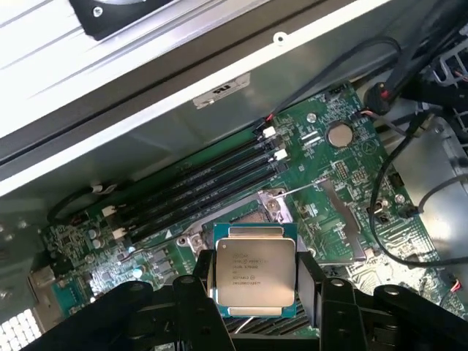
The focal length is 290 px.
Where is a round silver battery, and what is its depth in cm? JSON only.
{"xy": [338, 135], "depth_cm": 24.3}
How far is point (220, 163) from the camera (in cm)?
25.0
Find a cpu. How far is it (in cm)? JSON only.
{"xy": [254, 267], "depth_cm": 13.8}
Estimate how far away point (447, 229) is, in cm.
25.6
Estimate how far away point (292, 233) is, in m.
0.146
